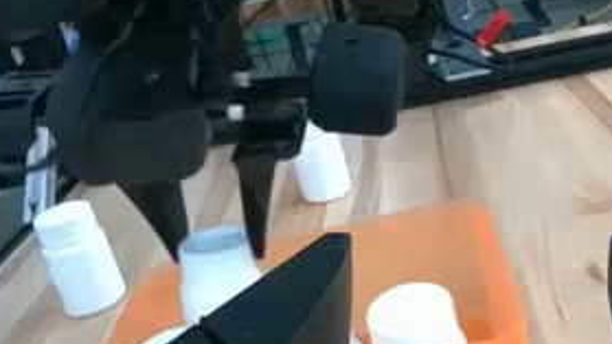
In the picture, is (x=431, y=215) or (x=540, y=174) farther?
(x=540, y=174)

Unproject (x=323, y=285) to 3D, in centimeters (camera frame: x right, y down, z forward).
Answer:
(0.2, 1.4, 8.7)

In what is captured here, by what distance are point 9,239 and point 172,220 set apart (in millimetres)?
379

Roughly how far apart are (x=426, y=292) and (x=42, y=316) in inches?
13.02

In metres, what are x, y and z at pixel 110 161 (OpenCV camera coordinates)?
(-0.067, -0.004, 0.267)

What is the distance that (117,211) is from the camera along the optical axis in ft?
2.25

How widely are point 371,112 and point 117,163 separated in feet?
0.32

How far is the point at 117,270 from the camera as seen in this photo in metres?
0.53

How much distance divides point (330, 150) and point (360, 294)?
20.0cm

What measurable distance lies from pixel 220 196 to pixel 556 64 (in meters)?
0.37

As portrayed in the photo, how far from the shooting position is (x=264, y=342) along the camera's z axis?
0.07m

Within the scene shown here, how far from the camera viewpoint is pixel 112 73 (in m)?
0.26

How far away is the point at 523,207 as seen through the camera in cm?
48.3

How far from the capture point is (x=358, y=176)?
609mm

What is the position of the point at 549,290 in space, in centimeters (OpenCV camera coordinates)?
(13.8, 6.7, 39.0)

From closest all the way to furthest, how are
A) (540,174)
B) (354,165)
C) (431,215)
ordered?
(431,215)
(540,174)
(354,165)

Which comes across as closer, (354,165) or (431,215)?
(431,215)

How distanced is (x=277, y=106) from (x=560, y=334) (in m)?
0.18

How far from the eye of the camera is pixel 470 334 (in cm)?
37.1

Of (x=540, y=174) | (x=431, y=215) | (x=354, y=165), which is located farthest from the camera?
(x=354, y=165)

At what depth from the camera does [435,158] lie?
0.60 metres

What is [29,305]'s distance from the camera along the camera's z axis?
54.9cm
